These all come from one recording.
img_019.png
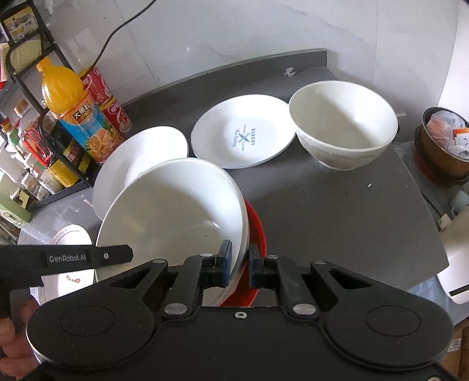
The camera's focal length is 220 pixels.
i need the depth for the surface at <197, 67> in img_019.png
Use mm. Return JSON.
{"value_mm": 441}
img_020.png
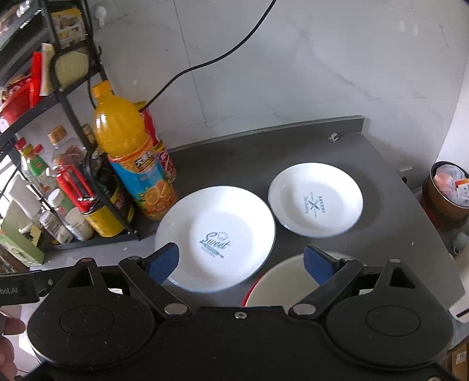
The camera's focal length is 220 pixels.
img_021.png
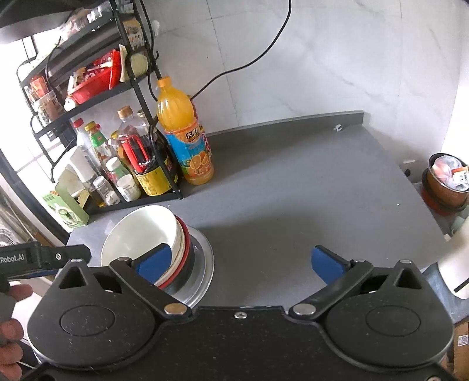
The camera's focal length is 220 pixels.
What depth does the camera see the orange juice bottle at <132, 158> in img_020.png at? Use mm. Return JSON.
{"value_mm": 311}
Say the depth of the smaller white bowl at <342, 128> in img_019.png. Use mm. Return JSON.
{"value_mm": 323}
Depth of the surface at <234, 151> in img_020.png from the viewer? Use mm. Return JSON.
{"value_mm": 530}
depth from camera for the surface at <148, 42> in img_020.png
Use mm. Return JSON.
{"value_mm": 320}
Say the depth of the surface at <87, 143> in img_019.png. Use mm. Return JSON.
{"value_mm": 349}
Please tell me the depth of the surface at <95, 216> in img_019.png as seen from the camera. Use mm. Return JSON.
{"value_mm": 360}
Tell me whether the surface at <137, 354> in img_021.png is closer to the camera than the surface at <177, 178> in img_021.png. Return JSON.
{"value": true}
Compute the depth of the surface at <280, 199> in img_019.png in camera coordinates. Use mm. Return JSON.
{"value_mm": 290}
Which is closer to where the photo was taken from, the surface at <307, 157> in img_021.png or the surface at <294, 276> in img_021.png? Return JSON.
{"value": "surface at <294, 276> in img_021.png"}
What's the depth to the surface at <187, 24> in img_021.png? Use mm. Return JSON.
{"value_mm": 424}
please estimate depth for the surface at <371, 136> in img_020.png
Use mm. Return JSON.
{"value_mm": 572}
